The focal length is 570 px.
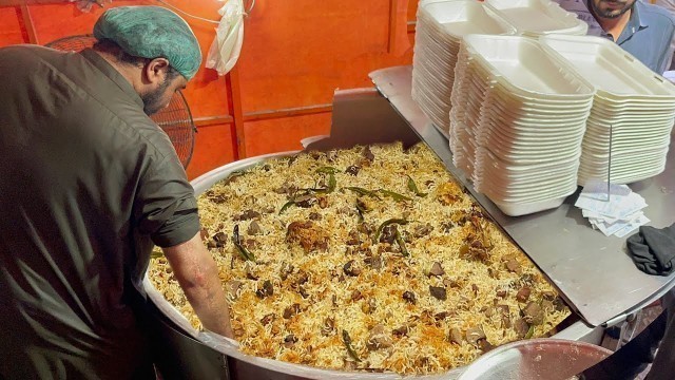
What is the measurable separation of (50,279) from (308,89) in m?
3.65

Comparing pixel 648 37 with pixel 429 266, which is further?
pixel 648 37

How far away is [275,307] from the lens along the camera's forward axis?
2.56 metres

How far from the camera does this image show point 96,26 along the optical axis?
7.30 ft

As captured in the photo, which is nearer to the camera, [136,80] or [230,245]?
[136,80]

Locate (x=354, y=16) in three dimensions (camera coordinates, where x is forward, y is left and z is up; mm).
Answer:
(5168, -159, 1584)

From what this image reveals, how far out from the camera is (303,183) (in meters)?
3.33

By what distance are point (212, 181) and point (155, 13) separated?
4.28 feet

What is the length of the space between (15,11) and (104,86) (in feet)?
9.82

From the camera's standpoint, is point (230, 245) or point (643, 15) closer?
point (230, 245)

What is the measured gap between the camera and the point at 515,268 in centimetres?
270

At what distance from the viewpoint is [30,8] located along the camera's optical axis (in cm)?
432

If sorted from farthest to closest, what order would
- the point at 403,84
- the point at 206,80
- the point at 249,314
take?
1. the point at 206,80
2. the point at 403,84
3. the point at 249,314

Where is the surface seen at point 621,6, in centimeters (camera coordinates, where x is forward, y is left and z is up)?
(356, -179, 115)

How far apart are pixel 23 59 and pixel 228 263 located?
1.29 meters

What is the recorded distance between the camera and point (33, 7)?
4332 millimetres

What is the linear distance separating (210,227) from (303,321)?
877 mm

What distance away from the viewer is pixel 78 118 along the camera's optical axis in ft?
6.32

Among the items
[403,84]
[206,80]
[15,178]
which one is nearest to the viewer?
[15,178]

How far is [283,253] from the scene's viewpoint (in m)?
2.87

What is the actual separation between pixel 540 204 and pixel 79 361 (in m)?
2.00

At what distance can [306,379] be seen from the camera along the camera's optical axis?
6.79 feet

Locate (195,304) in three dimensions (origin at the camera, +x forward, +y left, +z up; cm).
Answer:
(223, 56, -45)
